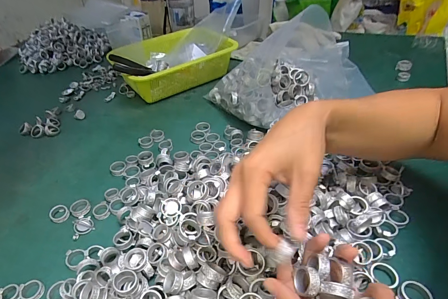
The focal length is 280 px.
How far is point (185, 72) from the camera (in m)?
0.623
